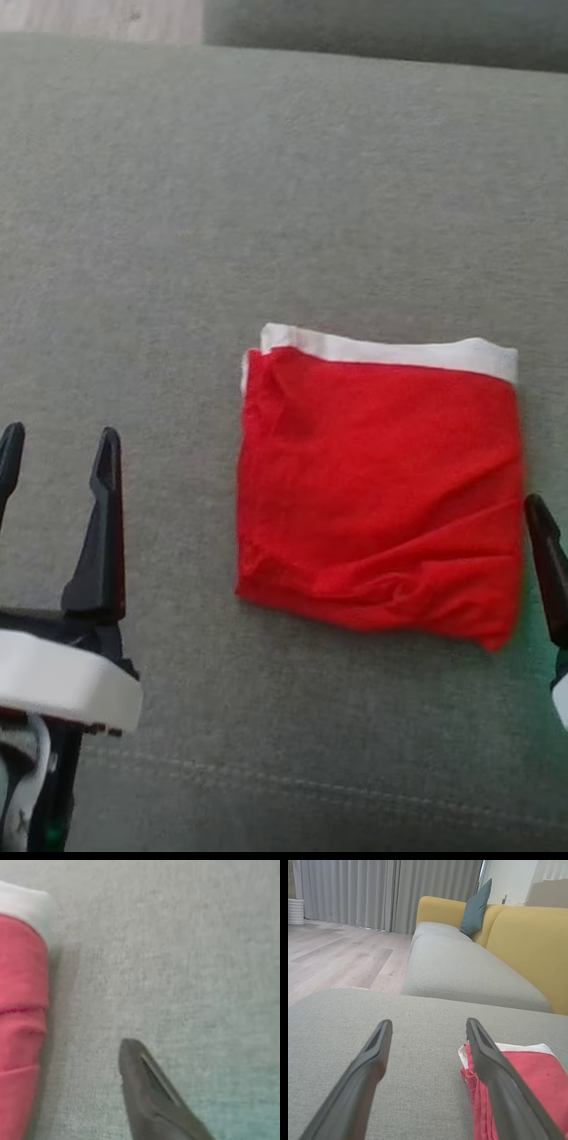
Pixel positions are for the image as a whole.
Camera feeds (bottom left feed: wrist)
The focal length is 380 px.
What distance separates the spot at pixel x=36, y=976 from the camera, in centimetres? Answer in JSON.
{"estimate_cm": 14.5}

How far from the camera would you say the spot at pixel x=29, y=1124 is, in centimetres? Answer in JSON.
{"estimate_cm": 12.8}

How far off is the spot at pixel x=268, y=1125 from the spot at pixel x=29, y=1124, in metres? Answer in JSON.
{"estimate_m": 0.075}

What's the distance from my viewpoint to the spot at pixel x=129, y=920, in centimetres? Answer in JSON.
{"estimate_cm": 18.2}

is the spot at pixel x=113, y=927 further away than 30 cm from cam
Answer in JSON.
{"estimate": false}

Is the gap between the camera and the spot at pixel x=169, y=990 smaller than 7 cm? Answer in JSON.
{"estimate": false}

